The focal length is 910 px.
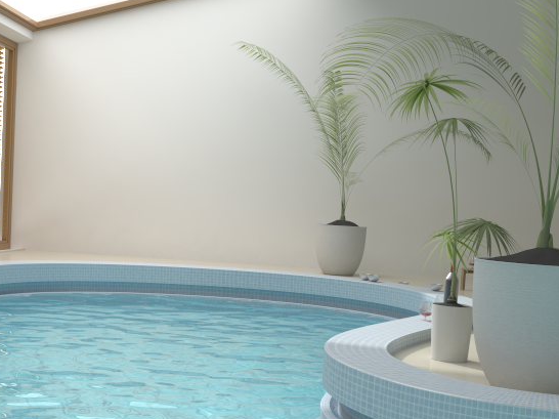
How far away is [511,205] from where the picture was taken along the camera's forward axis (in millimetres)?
12698

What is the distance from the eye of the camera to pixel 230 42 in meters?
13.0

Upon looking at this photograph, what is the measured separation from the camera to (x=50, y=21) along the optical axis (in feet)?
42.8

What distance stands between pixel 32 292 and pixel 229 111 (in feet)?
14.4

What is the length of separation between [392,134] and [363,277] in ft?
10.7

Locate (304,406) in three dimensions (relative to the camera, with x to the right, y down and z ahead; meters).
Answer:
(0.14, 1.10, 5.03)

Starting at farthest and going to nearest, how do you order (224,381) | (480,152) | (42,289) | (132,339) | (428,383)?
1. (480,152)
2. (42,289)
3. (132,339)
4. (224,381)
5. (428,383)

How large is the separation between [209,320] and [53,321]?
4.92 ft

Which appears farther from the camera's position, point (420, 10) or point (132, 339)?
point (420, 10)

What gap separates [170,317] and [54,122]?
5645mm

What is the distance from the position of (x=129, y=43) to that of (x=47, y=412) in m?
9.32

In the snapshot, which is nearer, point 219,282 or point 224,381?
point 224,381

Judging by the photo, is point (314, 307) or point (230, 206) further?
point (230, 206)

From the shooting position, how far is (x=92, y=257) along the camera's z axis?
12.4 metres

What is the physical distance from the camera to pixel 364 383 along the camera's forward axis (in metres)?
4.34

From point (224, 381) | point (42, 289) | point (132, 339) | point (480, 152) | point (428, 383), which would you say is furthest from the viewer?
point (480, 152)

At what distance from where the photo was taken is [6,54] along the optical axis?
43.5 ft

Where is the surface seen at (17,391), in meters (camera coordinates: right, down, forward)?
(-1.45, 1.01, 4.90)

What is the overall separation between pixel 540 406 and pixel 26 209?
10608 mm

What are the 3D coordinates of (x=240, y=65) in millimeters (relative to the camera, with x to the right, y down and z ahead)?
(-564, -2028, 12978)

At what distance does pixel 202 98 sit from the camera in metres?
13.0

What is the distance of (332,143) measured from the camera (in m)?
12.9

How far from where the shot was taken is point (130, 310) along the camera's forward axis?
8824 mm
